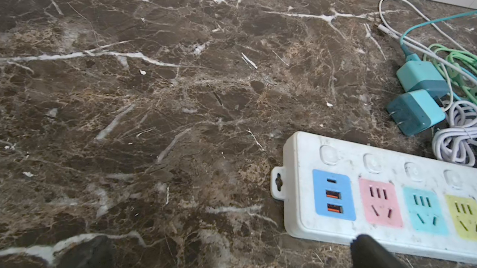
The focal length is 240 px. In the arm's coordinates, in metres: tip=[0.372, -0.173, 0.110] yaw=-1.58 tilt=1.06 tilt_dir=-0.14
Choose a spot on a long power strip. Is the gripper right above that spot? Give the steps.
Long power strip: pixel (432, 206)
Spot straight below the gripper: (196, 267)
Error right in the image ≈ 0.194 m
Error up in the image ≈ 0.042 m
Image right, in the arm's axes = (cos(yaw), sin(yaw)) = (cos(-1.58), sin(-1.58)) = (-0.009, -1.000)
Image up, in the arm's axes = (-sin(yaw), cos(yaw)) = (1.000, -0.009)
Move = error right × image right + error up × image up = 0.194 × (-0.009, -1.000) + 0.042 × (1.000, -0.009) = (0.040, -0.194) m
New position = tip + move = (0.372, -0.173) + (0.040, -0.194) = (0.412, -0.367) m
Distance to move = √(0.040² + (-0.194)²) = 0.198 m
Lined up (within 0.02 m)? 0.198 ≥ 0.02, so no
